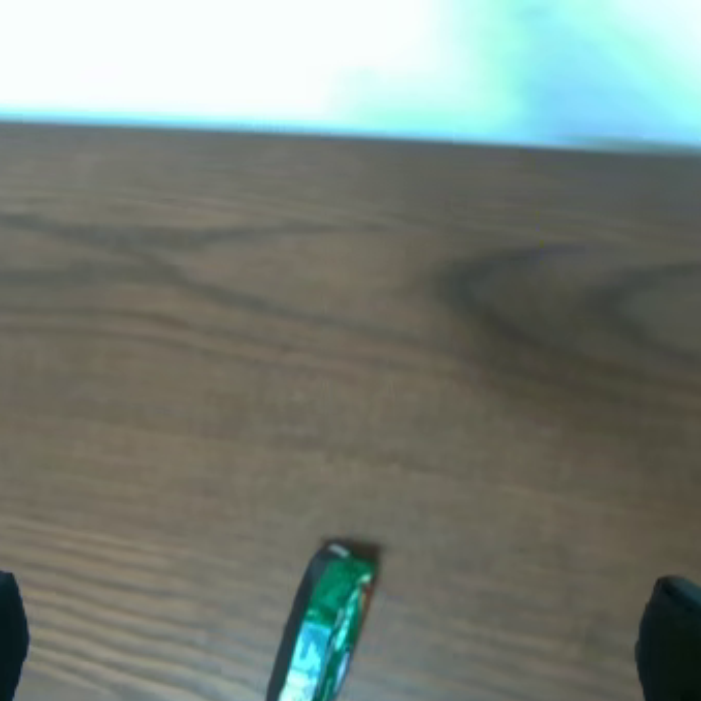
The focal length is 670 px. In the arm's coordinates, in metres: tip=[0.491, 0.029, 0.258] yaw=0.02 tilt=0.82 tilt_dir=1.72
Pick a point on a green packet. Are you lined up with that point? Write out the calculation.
Green packet: pixel (323, 629)
Going straight down, the gripper lands at: (391, 618)
Gap right in the image ≈ -0.031 m
Gap up in the image ≈ -0.005 m
Image right, in the arm's axes = (cos(yaw), sin(yaw)) = (cos(0.02), sin(0.02)) = (1.000, 0.020)
Image up, in the arm's axes = (-sin(yaw), cos(yaw)) = (-0.020, 1.000)
Move = gap right * image right + gap up * image up = -0.031 * (1.000, 0.020) + (-0.005) * (-0.020, 1.000) = (-0.031, -0.006) m
Target = tip + move = (0.491, 0.029) + (-0.031, -0.006) = (0.460, 0.023) m
Distance to move = sqrt((-0.031)^2 + (-0.006)^2) = 0.032 m
Lined up (within 0.02 m)? 0.032 >= 0.02, so no
